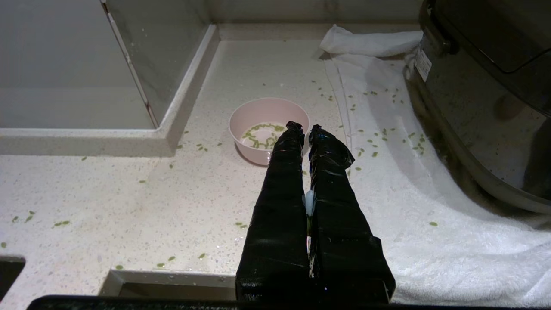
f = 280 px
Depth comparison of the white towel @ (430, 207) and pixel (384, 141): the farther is pixel (384, 141).
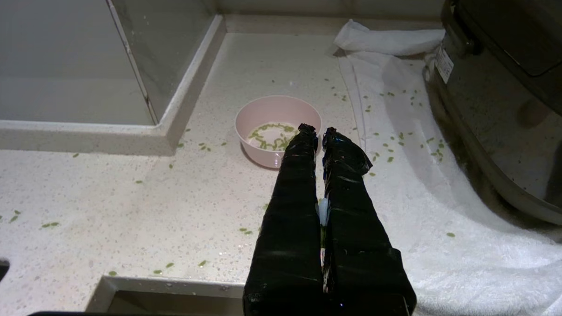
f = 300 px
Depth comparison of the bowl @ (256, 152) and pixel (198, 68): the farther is pixel (198, 68).
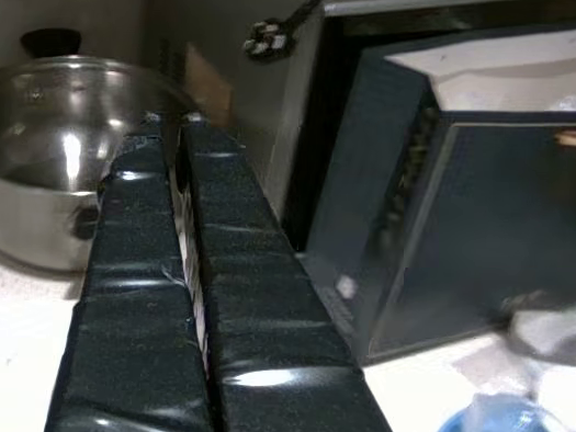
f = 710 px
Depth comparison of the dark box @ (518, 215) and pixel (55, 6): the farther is pixel (55, 6).
